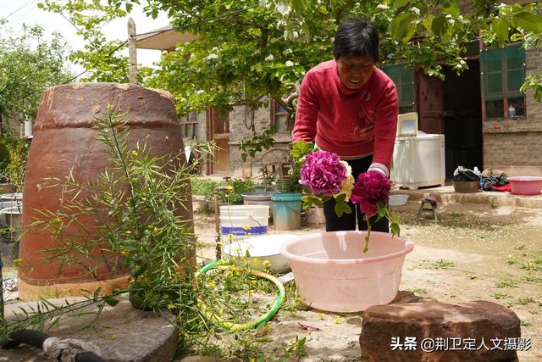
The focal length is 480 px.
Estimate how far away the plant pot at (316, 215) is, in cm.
634.0
